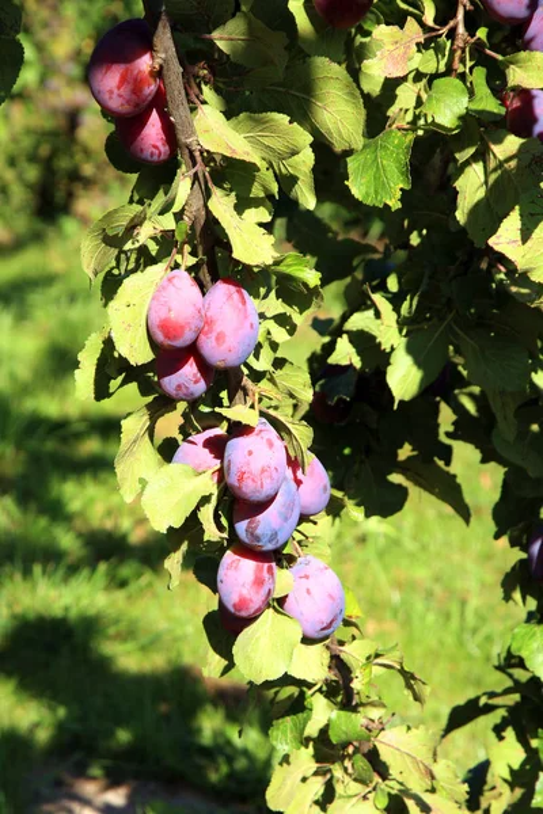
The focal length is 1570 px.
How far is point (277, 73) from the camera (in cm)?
83.4
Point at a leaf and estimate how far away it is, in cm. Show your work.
Position in the image: (135, 315)
Edges: (130, 364), (140, 272)
Span in pixels = √((140 - 130)² + (364 - 272)²) = 93 px
True span ≈ 4.6 cm
Depth = focal length × true span / span in pixels = 1570 × 4.6 / 93 = 77.7 cm
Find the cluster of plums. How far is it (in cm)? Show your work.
Position in the image: (268, 527)
Edges: (238, 429), (308, 638)
Span in pixels = √((308 - 238)² + (638 - 429)²) = 220 px
True span ≈ 11.5 cm
Depth = focal length × true span / span in pixels = 1570 × 11.5 / 220 = 82.1 cm
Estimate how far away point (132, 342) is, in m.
0.778
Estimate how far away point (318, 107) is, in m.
0.853
